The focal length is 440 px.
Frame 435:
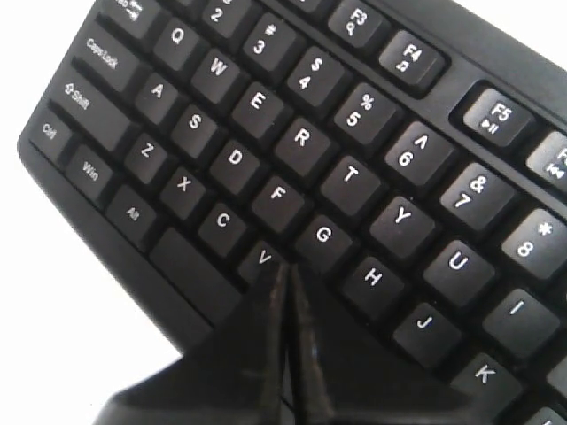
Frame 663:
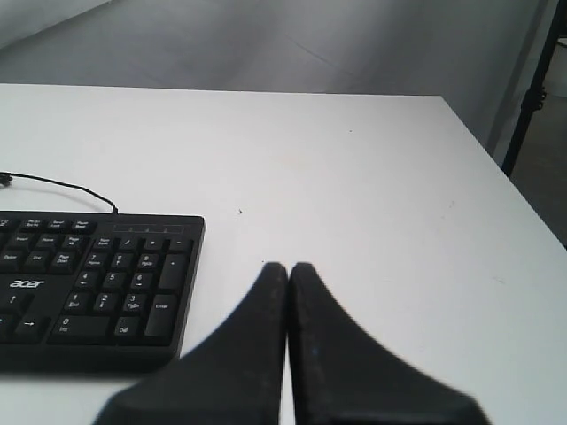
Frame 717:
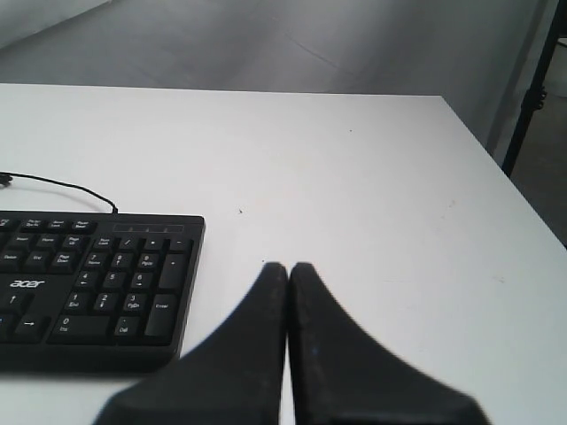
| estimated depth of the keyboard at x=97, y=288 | 31 cm |
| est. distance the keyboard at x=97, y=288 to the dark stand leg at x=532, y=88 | 94 cm |
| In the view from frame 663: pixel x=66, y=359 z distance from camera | 27 cm |
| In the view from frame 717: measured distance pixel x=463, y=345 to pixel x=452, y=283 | 6 cm |
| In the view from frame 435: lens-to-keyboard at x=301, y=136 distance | 14 cm |
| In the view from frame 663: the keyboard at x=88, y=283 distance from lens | 31 cm |
